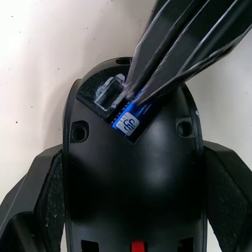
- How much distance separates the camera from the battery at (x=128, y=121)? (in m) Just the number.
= 0.078
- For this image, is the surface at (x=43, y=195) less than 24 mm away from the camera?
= Nope
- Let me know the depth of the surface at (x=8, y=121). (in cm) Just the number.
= 10.3
